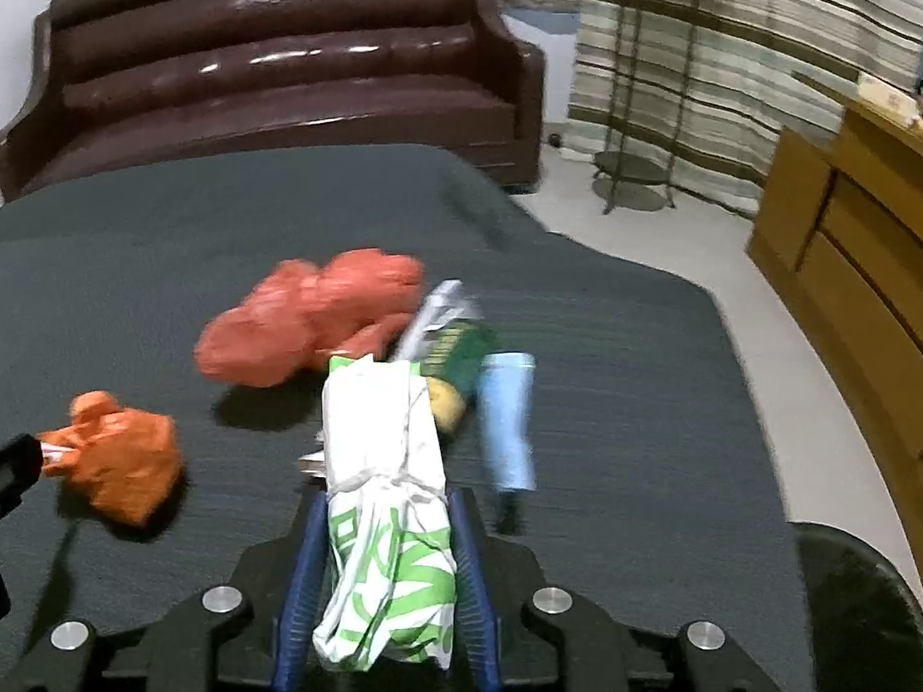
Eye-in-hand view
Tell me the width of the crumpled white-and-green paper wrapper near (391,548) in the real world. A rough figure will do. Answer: ~26 mm
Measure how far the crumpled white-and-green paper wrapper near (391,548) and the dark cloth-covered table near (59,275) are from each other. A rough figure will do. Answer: ~339 mm
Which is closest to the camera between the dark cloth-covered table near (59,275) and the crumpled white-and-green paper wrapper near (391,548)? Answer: the crumpled white-and-green paper wrapper
